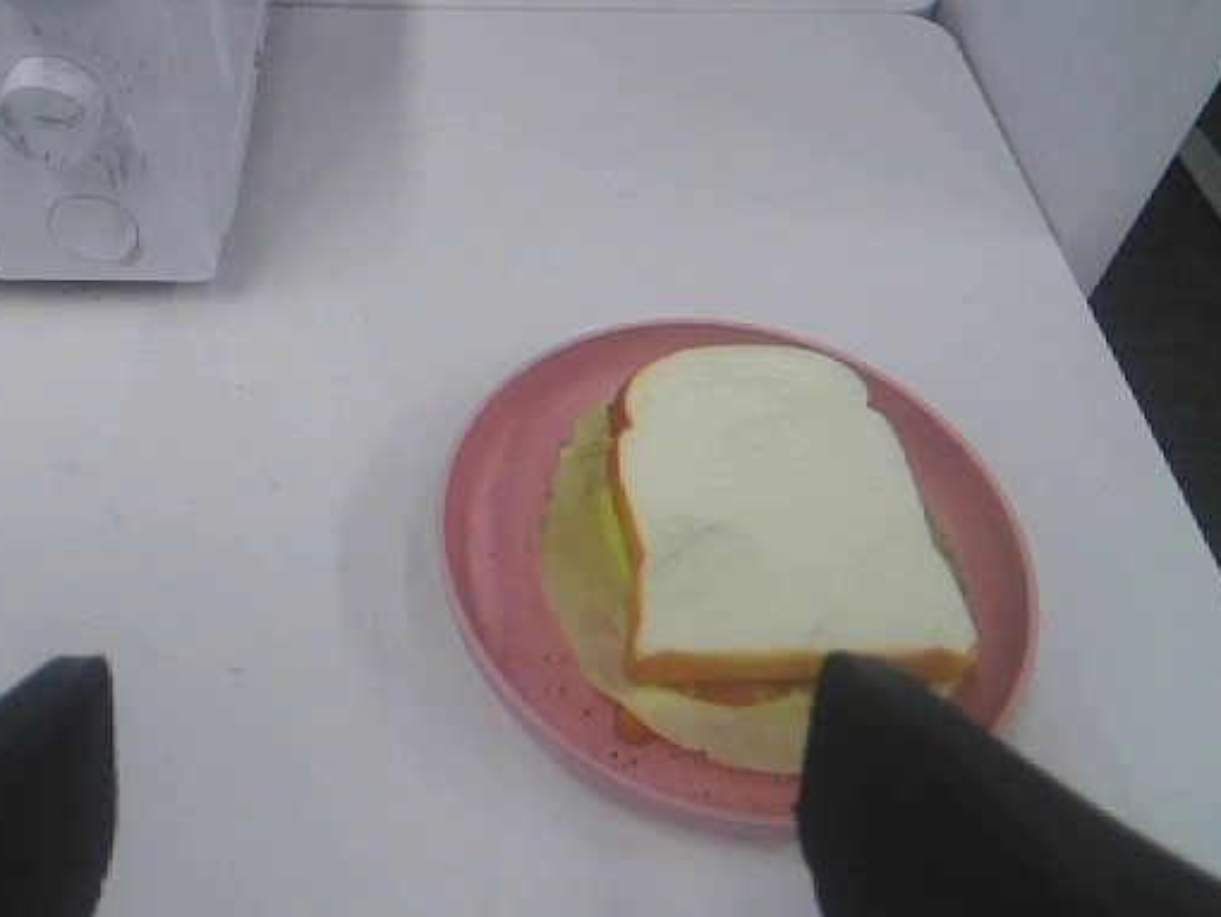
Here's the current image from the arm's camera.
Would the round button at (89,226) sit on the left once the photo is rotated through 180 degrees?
No.
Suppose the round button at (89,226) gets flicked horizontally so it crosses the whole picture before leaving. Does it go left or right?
Right.
